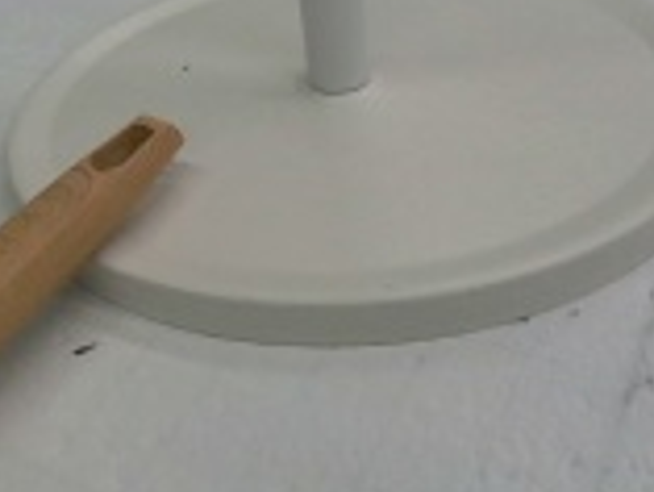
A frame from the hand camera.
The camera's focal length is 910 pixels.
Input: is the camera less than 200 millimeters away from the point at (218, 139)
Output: no
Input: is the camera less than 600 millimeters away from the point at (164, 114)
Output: yes
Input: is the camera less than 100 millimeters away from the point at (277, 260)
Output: no
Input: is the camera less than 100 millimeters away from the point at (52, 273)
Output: no
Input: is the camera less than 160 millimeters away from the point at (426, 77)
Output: no
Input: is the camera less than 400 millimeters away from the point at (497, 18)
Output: yes
